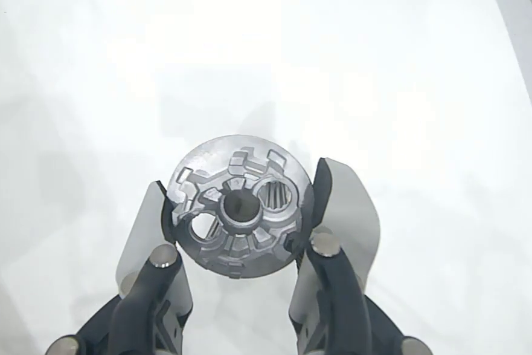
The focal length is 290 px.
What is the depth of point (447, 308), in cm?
17.0
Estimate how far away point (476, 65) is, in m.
0.146
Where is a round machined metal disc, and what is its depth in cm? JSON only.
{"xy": [241, 196], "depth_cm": 10.4}
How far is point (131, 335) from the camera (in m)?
0.067
